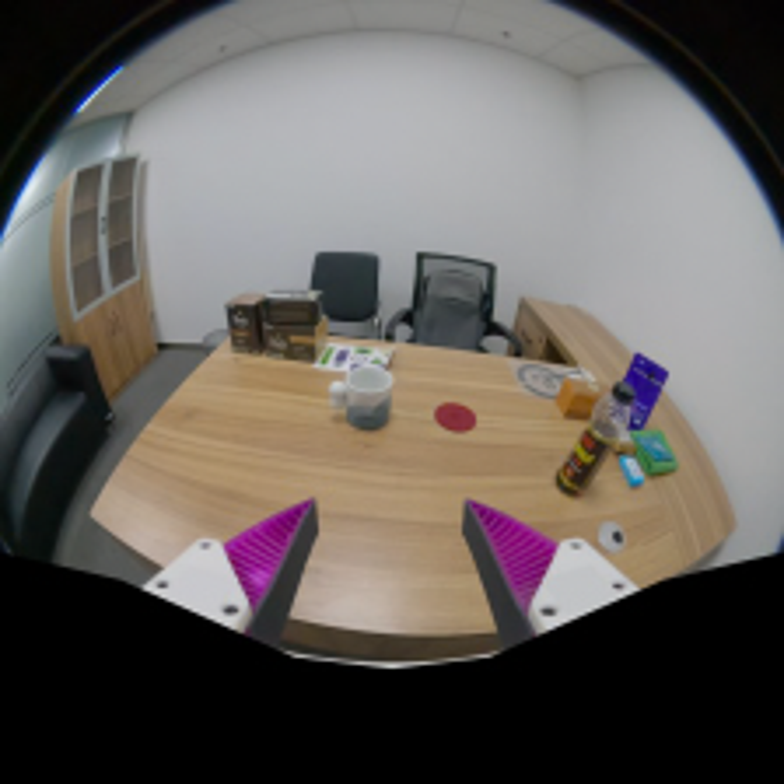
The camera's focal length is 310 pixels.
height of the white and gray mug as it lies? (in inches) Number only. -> 3.7
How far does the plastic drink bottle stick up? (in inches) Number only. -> 8.6
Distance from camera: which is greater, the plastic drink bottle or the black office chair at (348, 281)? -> black office chair
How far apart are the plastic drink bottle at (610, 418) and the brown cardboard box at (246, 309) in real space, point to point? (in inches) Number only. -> 32.2
